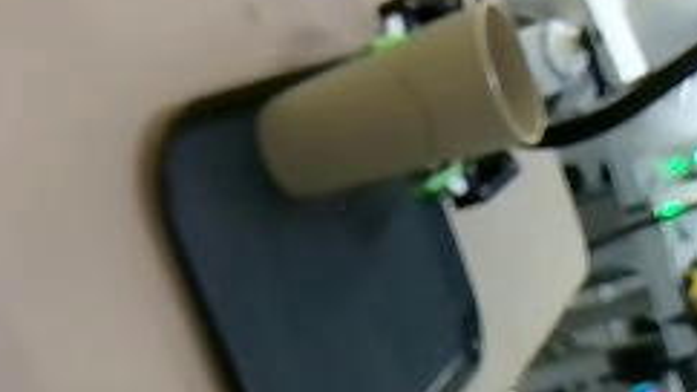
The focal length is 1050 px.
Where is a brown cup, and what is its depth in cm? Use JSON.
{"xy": [430, 99], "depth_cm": 57.3}
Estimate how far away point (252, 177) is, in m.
0.612
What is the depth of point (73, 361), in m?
0.440
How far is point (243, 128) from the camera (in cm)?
61.3
